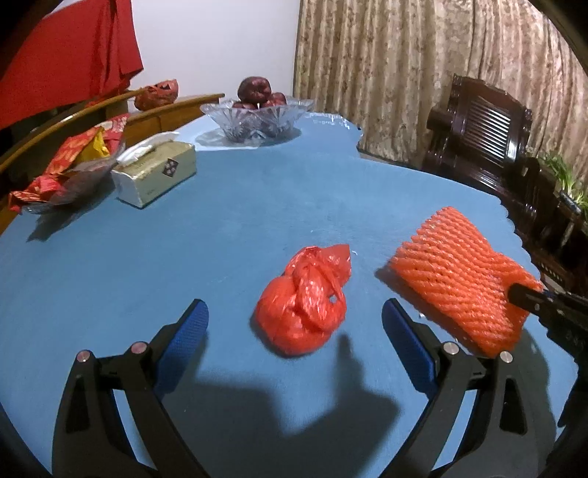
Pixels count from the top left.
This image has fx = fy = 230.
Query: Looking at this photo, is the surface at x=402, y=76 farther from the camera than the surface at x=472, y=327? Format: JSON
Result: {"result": true}
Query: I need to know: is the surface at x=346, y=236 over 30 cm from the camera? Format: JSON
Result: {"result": false}
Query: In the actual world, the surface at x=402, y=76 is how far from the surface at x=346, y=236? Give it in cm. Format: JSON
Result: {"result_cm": 205.5}
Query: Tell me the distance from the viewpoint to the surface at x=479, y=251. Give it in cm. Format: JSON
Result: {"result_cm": 15.8}
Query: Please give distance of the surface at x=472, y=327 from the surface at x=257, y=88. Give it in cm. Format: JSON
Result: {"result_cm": 54.4}
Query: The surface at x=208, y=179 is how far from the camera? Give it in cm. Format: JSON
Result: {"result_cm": 31.9}
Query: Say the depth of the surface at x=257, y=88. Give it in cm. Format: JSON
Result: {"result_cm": 41.3}
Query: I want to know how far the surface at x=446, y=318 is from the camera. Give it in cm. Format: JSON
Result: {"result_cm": 15.3}
